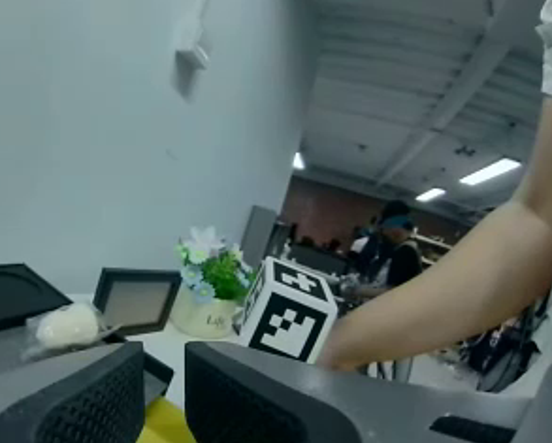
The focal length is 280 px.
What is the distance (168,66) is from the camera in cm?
54.1

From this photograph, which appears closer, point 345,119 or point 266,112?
point 266,112

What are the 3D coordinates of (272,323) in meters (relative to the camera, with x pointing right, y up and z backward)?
(0.000, -0.082, -0.234)

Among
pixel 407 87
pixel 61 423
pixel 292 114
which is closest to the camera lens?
pixel 61 423

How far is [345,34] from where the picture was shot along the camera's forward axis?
7.317 ft

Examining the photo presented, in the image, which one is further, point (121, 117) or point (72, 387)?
point (121, 117)

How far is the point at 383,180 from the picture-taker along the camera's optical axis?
5.013 meters

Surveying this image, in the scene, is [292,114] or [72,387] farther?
[292,114]

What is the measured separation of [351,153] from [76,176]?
15.728 feet

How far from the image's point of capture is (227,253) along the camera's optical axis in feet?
1.674

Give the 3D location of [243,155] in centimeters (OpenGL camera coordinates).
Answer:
(-12.6, 28.0, -120.8)

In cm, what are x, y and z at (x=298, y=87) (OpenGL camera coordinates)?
(19.8, 91.6, -195.5)

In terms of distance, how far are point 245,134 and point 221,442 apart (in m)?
1.156

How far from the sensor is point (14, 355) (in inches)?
6.14

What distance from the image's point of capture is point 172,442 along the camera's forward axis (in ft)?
0.759

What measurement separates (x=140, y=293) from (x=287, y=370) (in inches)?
13.95

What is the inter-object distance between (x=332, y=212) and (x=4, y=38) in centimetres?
512.9

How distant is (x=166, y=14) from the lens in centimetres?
47.9

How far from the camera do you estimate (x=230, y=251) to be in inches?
20.43

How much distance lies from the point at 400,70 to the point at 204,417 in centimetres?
306.2

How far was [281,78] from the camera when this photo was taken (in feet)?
4.777

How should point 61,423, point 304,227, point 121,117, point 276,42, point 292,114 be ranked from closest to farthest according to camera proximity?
point 61,423 → point 121,117 → point 276,42 → point 292,114 → point 304,227
